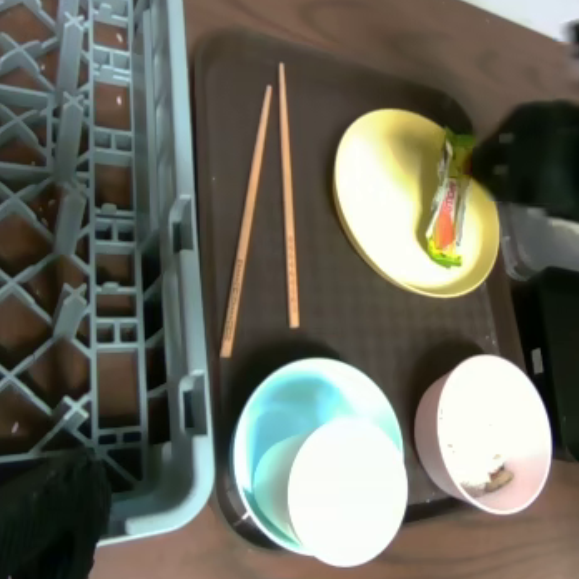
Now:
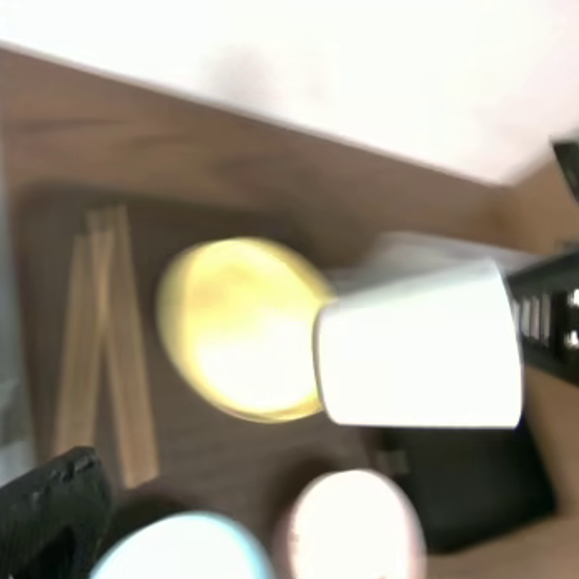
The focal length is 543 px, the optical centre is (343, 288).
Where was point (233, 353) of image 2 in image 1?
[395, 225]
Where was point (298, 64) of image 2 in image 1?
out of view
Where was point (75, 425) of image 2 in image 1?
[246, 262]
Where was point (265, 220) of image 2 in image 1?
[438, 98]
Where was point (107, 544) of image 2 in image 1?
[266, 374]
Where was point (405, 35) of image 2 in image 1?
out of view
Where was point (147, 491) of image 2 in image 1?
[304, 336]
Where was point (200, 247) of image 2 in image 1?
[372, 114]
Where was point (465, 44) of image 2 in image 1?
out of view
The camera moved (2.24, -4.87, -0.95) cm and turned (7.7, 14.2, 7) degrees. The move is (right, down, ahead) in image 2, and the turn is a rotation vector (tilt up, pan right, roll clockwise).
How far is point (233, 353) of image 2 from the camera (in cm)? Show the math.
Same point in image 1: (395, 225)
Lens distortion: small
Corrected for the turn = (395, 225) rotated by (-7.7, -14.2, -7) degrees = (256, 301)
Parallax in y = 301 - 353 = -52 px
Pixels from centre = 301 - 288 = 13 px
Depth = (focal length * move down - pixels from centre * move ahead) / parallax = (543 * (-4.87) - 13 * (-0.95)) / (-52) = (-2644.41 - (-12.35)) / (-52) = -2632.06 / (-52) = 50.6 cm
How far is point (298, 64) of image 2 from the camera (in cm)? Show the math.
Same point in image 1: out of view, so can't triangulate
Estimated depth: about 64.2 cm
